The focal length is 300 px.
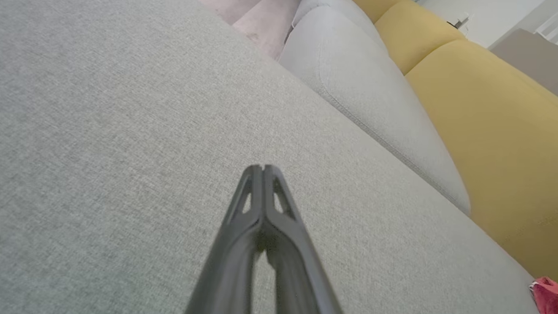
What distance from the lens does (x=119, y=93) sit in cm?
19.4

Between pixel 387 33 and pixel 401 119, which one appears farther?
pixel 387 33

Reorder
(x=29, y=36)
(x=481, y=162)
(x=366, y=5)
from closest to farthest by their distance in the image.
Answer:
(x=29, y=36) < (x=481, y=162) < (x=366, y=5)

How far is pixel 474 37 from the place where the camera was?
6.102 ft

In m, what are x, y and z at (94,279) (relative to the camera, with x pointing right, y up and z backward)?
(-0.082, -0.055, -0.127)

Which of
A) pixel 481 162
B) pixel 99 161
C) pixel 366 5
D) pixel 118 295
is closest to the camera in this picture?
pixel 118 295

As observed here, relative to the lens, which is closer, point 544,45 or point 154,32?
point 154,32

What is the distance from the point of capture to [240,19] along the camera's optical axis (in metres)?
1.568

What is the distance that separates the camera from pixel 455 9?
2.255 m

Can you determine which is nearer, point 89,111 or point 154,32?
point 89,111

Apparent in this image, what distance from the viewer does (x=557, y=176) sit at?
707 millimetres

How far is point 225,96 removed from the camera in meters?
0.266

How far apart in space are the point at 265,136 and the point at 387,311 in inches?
6.59

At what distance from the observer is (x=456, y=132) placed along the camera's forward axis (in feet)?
3.433

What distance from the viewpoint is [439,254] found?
1.090ft

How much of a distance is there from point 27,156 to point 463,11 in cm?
269.1

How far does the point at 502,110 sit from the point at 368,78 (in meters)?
0.490

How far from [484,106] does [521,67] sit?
66.5 centimetres

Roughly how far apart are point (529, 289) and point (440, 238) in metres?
0.269

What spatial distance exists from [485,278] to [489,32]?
1915mm

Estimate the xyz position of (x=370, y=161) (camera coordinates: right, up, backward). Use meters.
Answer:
(0.114, -0.006, -0.382)

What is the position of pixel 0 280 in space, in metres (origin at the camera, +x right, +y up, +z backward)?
(-0.109, -0.049, -0.107)

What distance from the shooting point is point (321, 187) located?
269 millimetres
